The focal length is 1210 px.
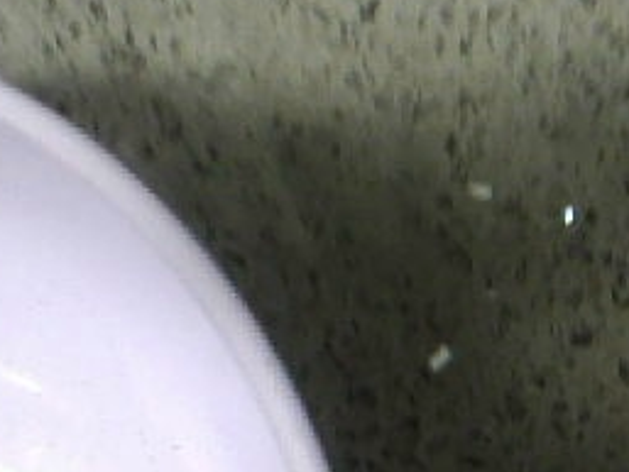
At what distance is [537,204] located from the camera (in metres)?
0.17

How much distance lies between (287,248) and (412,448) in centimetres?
3.3

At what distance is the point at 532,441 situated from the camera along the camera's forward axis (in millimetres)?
160

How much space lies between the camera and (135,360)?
0.15 meters

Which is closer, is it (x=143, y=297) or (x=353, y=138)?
(x=143, y=297)

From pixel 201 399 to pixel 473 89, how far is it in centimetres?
6.1

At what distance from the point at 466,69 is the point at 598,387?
1.91 inches

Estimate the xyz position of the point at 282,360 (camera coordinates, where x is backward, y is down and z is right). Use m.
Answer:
(-0.166, 0.017, -0.004)

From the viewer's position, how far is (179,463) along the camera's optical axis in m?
0.15

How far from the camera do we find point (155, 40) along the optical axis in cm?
17.8

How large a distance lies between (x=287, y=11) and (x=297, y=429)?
0.273 feet

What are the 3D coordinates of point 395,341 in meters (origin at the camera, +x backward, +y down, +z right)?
(-0.165, 0.015, 0.011)

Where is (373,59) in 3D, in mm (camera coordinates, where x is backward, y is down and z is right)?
(-174, -25, 8)

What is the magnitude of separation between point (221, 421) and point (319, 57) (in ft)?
0.19

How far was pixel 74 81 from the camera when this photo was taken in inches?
7.01

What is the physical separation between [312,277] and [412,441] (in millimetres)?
27

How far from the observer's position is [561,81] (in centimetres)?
17.1

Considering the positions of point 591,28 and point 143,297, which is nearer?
point 143,297

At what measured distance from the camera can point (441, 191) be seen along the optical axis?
0.17 m

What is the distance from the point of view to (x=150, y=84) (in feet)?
0.58
